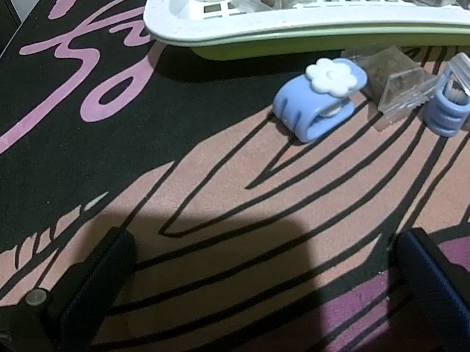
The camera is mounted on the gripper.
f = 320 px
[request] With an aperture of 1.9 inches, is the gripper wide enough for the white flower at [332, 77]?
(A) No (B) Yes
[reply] B
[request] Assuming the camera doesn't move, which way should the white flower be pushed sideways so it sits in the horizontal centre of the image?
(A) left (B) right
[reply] A
